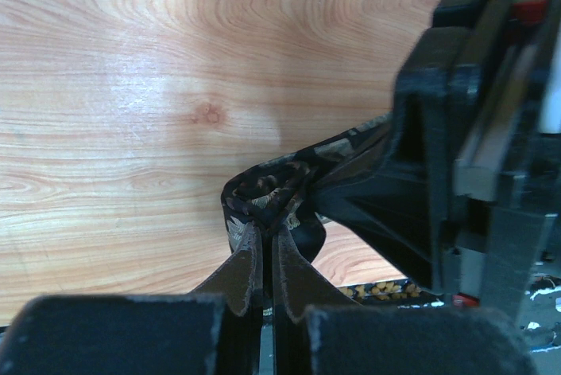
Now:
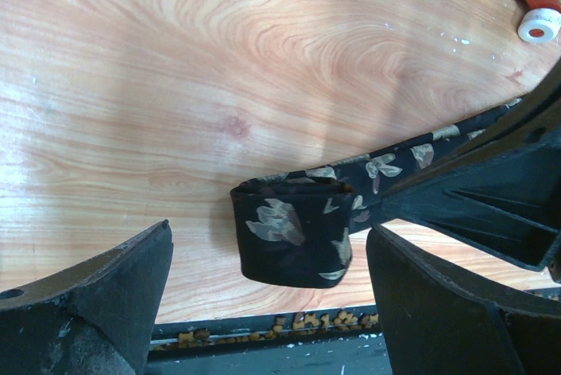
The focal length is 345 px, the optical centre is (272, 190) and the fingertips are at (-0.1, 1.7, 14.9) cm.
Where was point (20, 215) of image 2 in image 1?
[27, 229]
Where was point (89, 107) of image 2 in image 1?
[55, 124]
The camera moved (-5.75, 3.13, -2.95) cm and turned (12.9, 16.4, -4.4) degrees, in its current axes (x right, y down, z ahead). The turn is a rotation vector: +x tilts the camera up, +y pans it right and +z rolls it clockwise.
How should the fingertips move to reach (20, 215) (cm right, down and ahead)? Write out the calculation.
Match in image 1: (27, 229)
Lens distortion: small
Corrected for the turn = (27, 229) rotated by (-12.9, -16.4, 4.4) degrees = (-197, 307)
Shift in x = -197 - 20 = -217 px
Pixels from centre = -197 - 272 = -469 px
Depth = (focal length × move right - pixels from centre × move ahead) / shift = (345 × (-5.75) - (-469) × (-2.95)) / (-217) = (-1983.75 - 1383.55) / (-217) = -3367.3 / (-217) = 15.5 cm
Right of the camera ≈ -11.5 cm
Down from the camera ≈ 1.1 cm
Offset = (right, down, depth) - fingertips = (-11.5, 1.1, 15.5) - (-0.1, 1.7, 14.9) = (-11.4, -0.6, 0.6) cm
Would closing now pinch that exact spot? no
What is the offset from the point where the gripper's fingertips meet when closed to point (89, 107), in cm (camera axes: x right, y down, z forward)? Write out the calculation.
Match in image 1: (55, 124)
Lens distortion: small
Corrected for the turn = (55, 124) rotated by (-12.9, -16.4, 4.4) degrees = (-104, 171)
Shift in x = -104 - 89 = -193 px
Pixels from centre = -104 - 272 = -376 px
Depth = (focal length × move right - pixels from centre × move ahead) / shift = (345 × (-5.75) - (-376) × (-2.95)) / (-193) = (-1983.75 - 1109.2) / (-193) = -3092.95 / (-193) = 16.0 cm
Right of the camera = (x - centre x) × depth / focal length = (89 - 272) × 16.0 / 345 = -8.5 cm
Down from the camera = (y - centre y) × depth / focal length = (107 - 190) × 16.0 / 345 = -3.8 cm
Offset = (right, down, depth) - fingertips = (-8.5, -3.8, 16.0) - (-0.1, 1.7, 14.9) = (-8.4, -5.5, 1.1) cm
Would closing now pinch that exact spot? no
